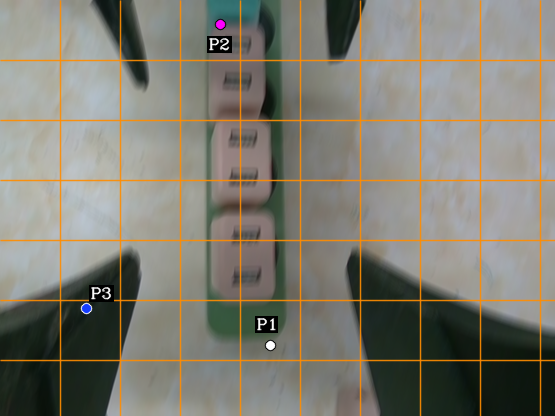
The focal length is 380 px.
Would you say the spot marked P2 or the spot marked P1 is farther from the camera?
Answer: spot marked P1
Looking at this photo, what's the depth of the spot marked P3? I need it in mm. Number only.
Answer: 99
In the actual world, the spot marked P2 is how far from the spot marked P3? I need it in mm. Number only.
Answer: 139
